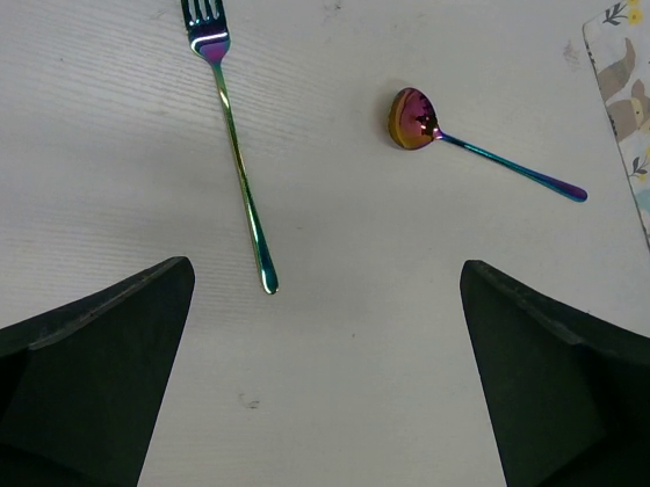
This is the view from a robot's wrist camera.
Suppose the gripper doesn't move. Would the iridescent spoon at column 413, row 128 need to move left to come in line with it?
Yes

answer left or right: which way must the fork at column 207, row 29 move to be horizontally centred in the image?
Right

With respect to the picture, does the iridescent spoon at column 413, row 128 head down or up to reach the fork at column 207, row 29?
Up

